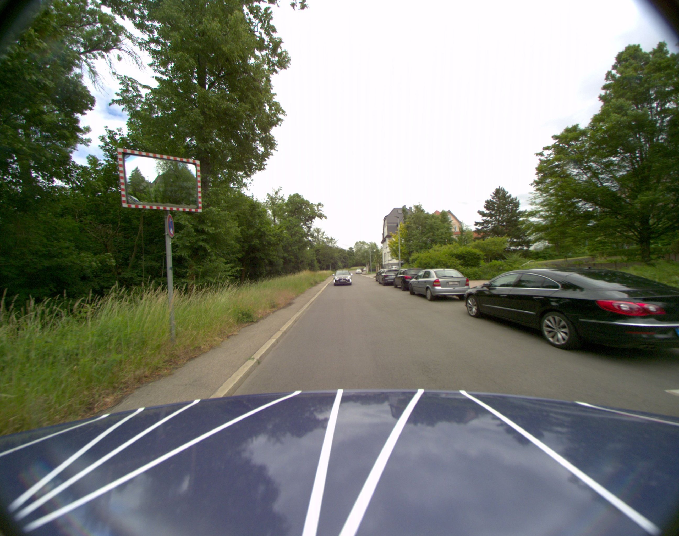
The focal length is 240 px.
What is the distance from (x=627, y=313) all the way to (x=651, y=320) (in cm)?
30

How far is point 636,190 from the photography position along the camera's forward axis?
1139 cm

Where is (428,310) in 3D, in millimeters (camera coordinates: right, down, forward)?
(3310, 1512, 9006)

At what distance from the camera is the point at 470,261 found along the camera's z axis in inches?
886

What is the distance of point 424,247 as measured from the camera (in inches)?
1470

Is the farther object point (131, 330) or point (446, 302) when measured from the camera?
point (446, 302)

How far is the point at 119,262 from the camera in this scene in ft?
49.7

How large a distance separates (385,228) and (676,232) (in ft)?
186

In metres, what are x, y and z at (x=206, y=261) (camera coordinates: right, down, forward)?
(-5.21, -0.37, 9.22)

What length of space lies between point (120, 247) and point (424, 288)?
773 inches

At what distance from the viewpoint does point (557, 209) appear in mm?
14183

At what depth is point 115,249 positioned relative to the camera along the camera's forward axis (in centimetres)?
1627

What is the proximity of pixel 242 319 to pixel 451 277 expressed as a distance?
8646mm

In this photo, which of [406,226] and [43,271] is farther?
[406,226]

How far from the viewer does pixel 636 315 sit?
3293mm

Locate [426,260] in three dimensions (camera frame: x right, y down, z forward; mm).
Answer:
(8214, -1012, 22928)

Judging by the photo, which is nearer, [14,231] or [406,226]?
[14,231]

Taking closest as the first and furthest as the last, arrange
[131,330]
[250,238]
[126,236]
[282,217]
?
[131,330]
[126,236]
[250,238]
[282,217]

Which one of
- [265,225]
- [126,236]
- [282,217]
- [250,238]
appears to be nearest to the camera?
[126,236]

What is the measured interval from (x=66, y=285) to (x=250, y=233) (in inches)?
546

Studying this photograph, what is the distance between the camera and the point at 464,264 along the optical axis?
2272cm

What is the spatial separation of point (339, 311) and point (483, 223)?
3905 cm

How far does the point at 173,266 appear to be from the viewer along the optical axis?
16.6 meters
